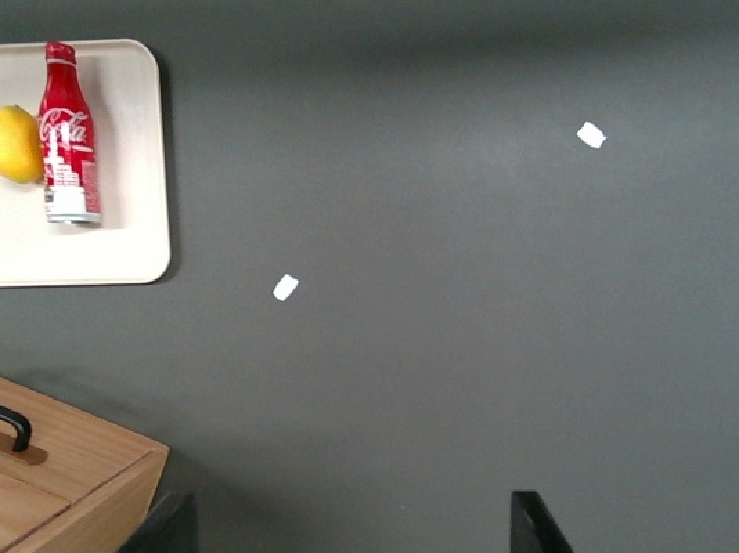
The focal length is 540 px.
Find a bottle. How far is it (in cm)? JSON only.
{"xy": [65, 118], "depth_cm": 54.3}
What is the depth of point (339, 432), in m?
0.618
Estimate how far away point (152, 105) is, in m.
0.593
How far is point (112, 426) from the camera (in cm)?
61.6
